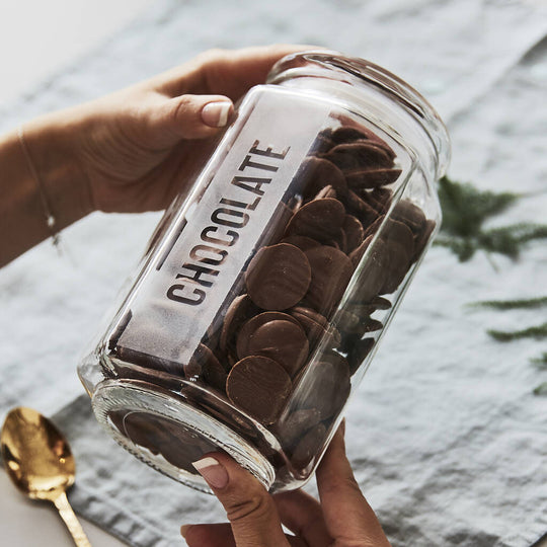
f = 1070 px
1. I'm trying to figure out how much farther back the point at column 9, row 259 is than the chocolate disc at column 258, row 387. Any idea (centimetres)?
About 19.1 cm.
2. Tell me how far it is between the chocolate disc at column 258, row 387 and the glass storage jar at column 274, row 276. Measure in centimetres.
About 4.2 cm.
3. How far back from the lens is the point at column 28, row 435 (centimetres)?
About 52.1 cm.
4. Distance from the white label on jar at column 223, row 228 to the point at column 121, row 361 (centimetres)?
About 6.4 cm.
